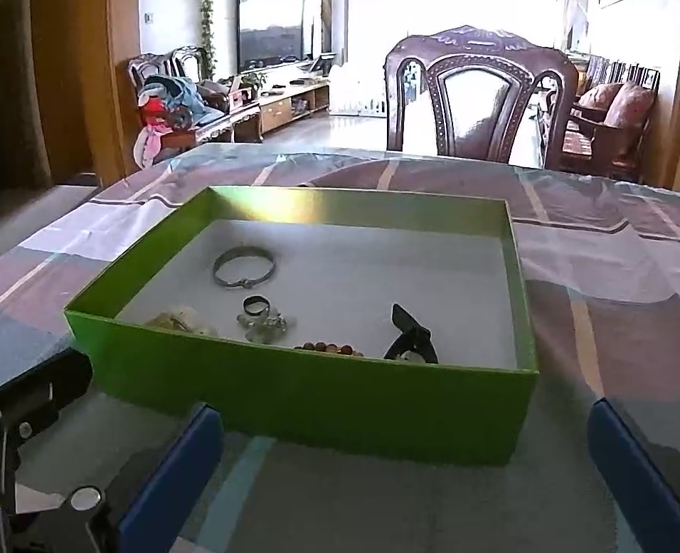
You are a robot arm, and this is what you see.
* **measured depth of the spot at (452,446):** 20 cm
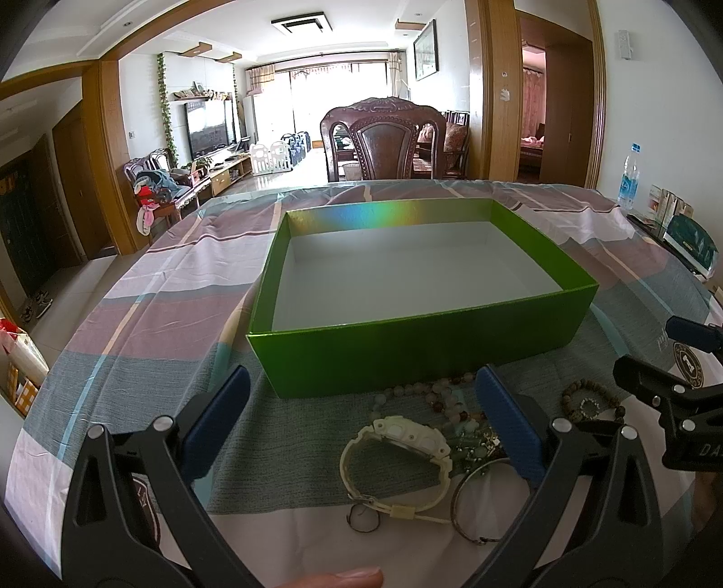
* **measured depth of the spot at (483,177):** 203 cm
